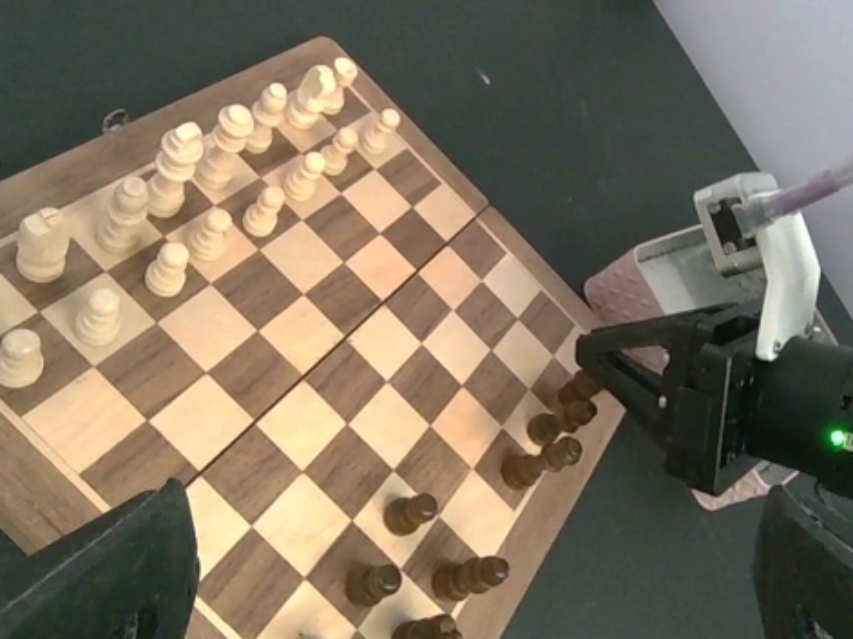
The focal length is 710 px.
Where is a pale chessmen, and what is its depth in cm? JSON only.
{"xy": [178, 156], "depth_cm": 28.6}
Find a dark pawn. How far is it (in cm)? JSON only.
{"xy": [457, 580], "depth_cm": 29.6}
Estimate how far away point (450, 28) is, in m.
0.542
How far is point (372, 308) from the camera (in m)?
0.355
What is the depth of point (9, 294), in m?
0.270
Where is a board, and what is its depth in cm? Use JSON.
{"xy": [364, 353], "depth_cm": 34.1}
